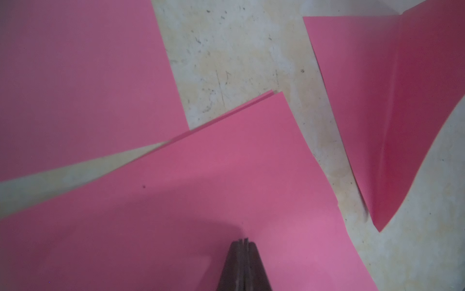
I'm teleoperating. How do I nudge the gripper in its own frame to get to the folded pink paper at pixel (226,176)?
left 0.5 cm, up 3.5 cm and forward 1.3 cm

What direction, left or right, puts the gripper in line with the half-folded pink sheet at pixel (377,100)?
right

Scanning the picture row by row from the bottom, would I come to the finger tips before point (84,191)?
yes

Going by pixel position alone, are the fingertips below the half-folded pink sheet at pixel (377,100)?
yes

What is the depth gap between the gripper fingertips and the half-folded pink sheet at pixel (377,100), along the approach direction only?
10.4 cm

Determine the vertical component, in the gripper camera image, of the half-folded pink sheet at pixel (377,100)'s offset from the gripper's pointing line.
up 5.7 cm

